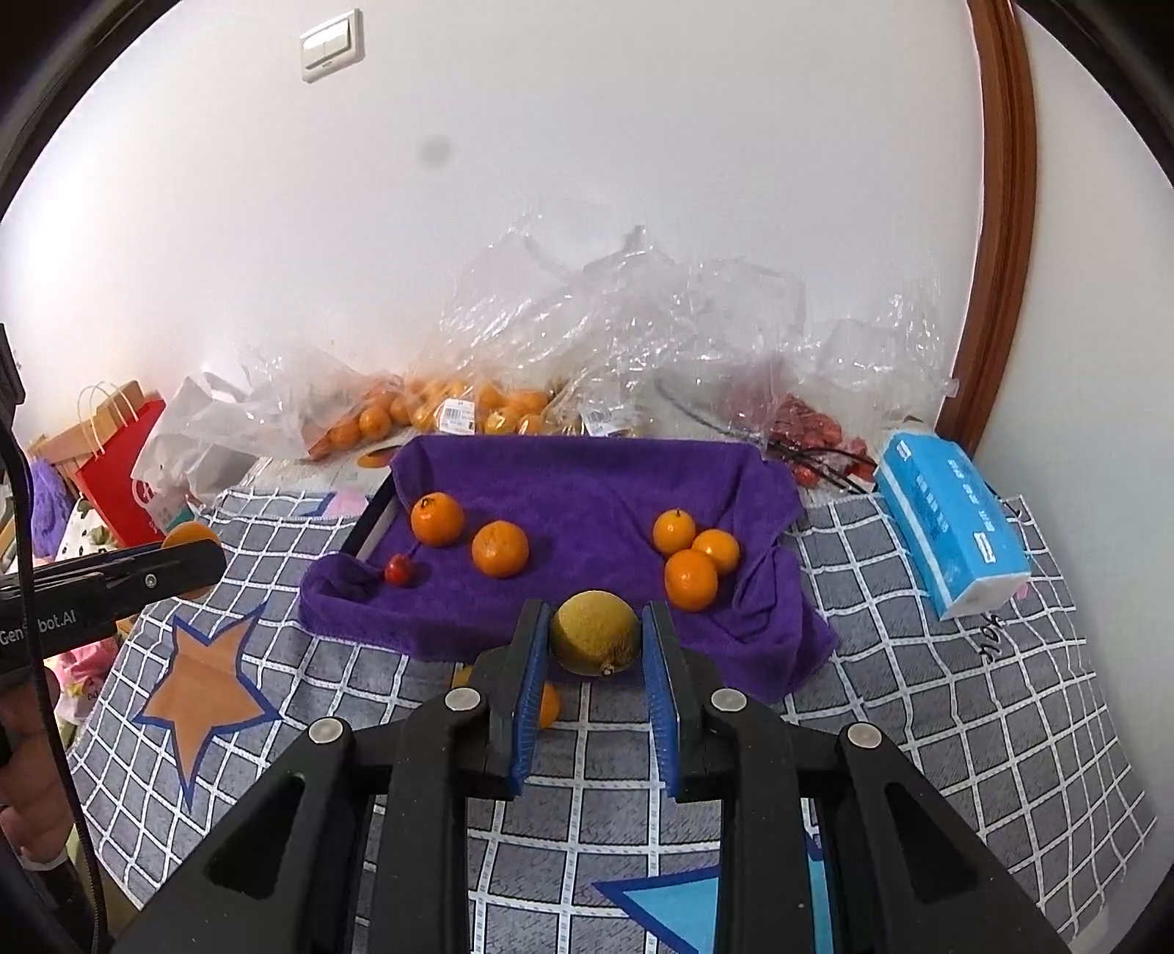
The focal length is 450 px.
need width of the orange @ (499,544)
Answer:
1.6 inches.
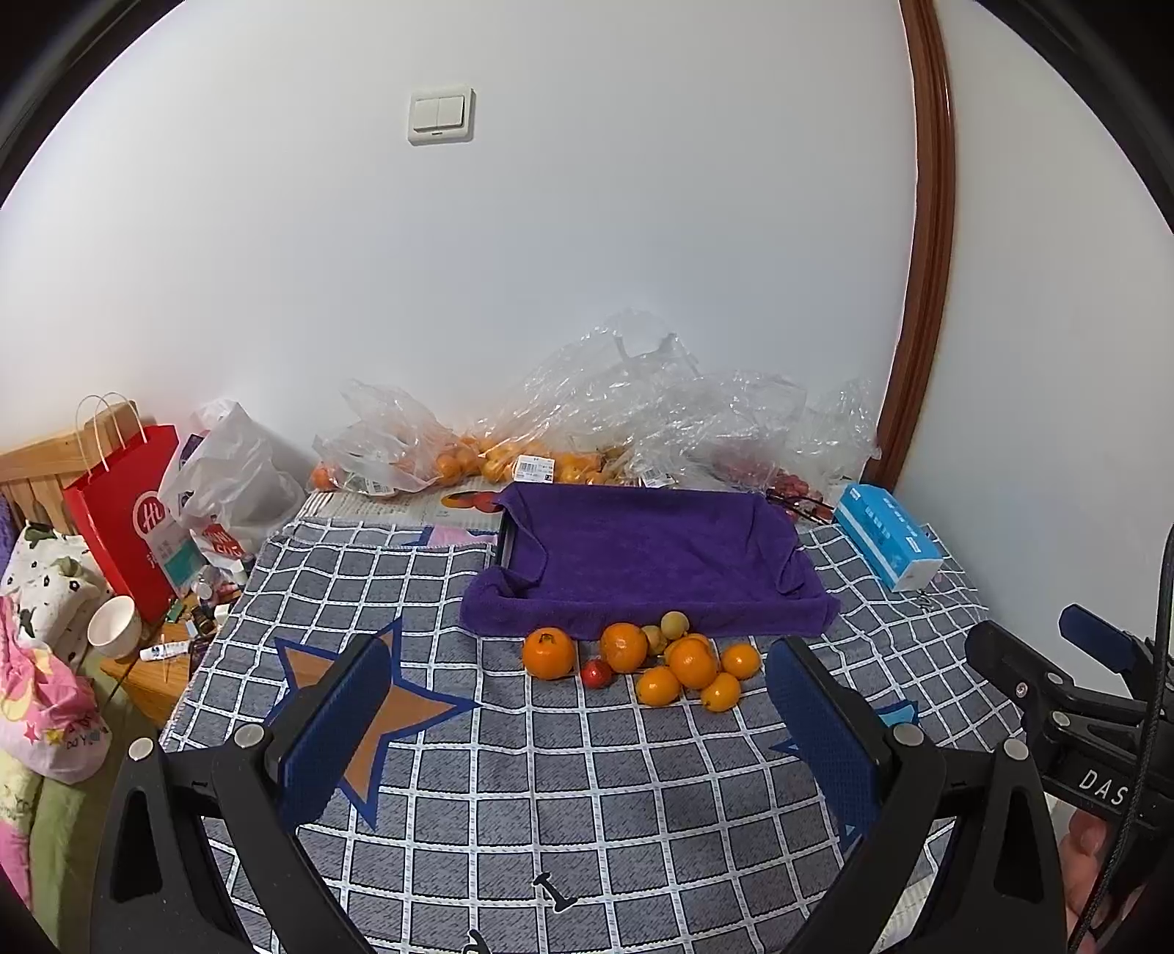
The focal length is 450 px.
need width of the large orange @ (548,650)
Answer:
1.7 inches.
